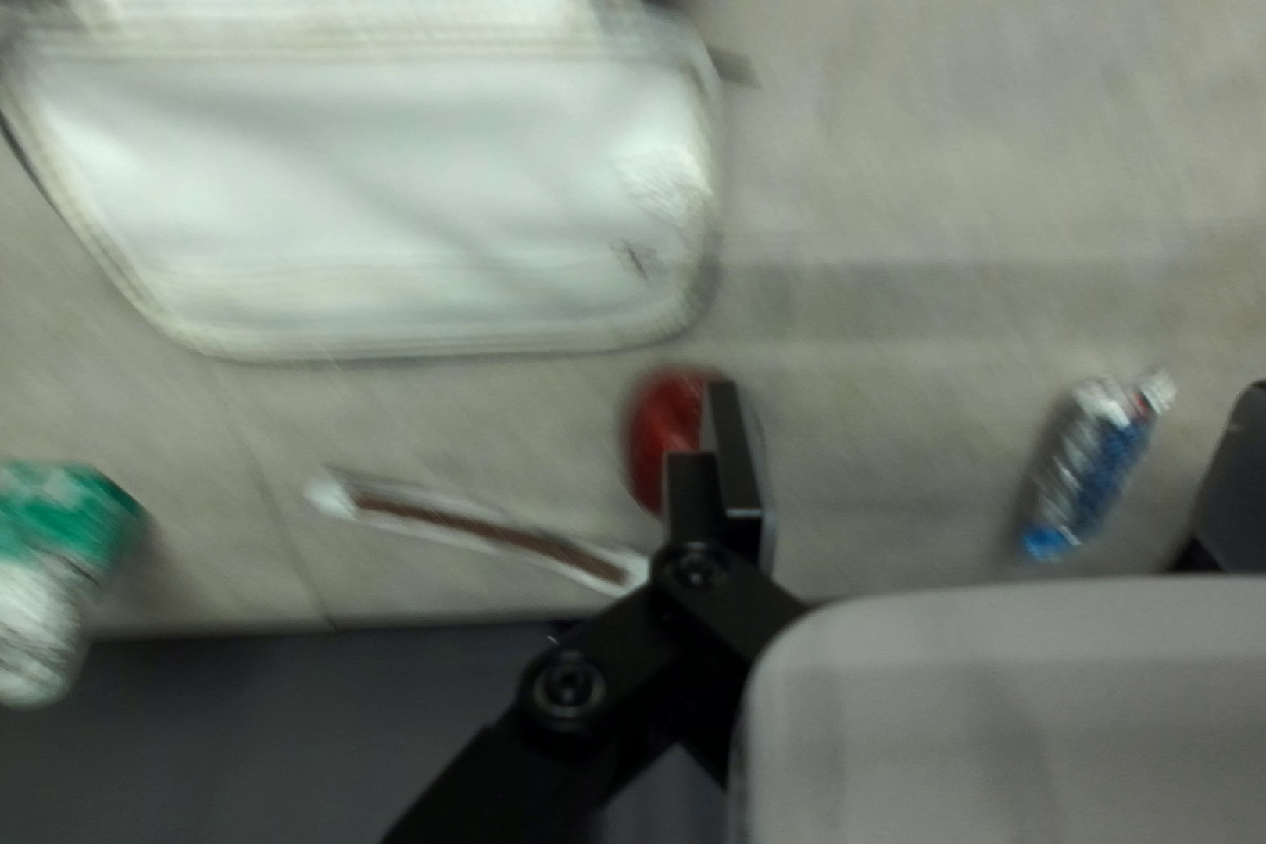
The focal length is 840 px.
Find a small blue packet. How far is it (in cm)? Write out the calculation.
Location: (1092, 463)
Edge pixels: (1053, 442), (1126, 480)
Apparent span = √((1126 - 1053)² + (480 - 442)²) = 82 px
Actual span ≈ 4.7 cm
Depth = focal length × actual span / apparent span = 840 × 4.7 / 82 = 48.1 cm
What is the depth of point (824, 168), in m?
0.377
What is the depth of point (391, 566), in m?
0.583
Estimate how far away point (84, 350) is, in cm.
44.5
